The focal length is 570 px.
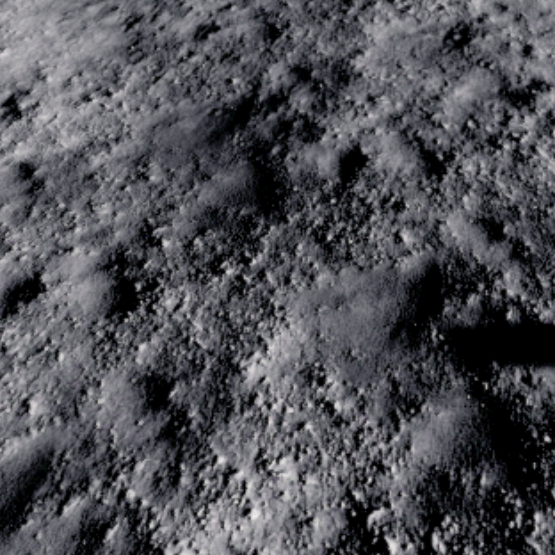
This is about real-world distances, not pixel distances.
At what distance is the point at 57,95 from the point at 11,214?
103 inches

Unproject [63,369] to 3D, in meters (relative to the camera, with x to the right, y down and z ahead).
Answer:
(-1.94, 0.87, 5.37)

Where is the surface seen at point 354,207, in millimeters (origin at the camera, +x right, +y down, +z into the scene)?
(945, -806, 6888)

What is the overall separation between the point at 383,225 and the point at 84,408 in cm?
376

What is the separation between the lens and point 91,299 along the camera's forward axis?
19.8ft

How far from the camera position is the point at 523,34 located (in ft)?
32.0

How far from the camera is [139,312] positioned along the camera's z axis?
5872mm

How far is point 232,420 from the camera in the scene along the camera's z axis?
4783mm

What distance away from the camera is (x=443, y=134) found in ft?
25.8

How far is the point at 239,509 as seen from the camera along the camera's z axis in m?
4.16

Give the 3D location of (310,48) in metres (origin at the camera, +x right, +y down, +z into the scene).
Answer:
(0.57, -3.56, 9.58)

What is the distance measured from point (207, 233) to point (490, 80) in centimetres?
513

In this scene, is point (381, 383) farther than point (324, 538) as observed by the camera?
Yes

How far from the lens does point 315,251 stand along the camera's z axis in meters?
6.40

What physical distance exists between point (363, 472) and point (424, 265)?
8.50 ft

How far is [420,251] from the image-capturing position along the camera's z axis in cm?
632

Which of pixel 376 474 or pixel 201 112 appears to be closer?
pixel 376 474

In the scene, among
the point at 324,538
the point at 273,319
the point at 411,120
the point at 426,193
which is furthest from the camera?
the point at 411,120

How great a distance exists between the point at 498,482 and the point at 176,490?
2.58 m

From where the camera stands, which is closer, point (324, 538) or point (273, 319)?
point (324, 538)

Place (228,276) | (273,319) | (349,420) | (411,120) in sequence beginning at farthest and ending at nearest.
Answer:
(411,120) > (228,276) > (273,319) > (349,420)

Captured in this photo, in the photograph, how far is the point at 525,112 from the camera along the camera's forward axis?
8165mm

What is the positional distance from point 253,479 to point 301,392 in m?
0.96
